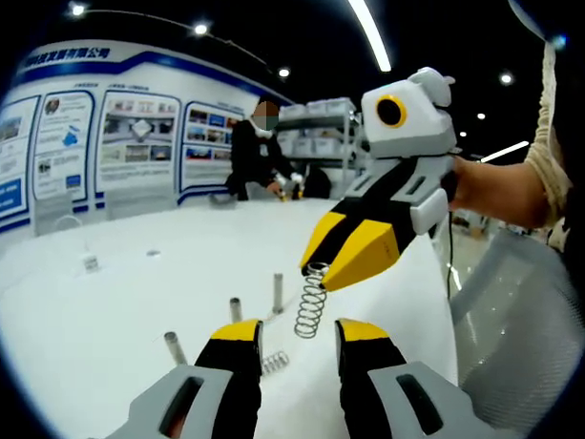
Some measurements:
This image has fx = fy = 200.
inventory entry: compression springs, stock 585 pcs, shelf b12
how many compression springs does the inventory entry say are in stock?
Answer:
the entry lists 585 pcs in stock.
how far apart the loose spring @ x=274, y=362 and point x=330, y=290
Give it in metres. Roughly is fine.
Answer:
0.13
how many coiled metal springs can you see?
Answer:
two springs
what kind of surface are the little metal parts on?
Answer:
they're on a big, smooth white table.
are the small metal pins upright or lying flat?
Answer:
they're upright
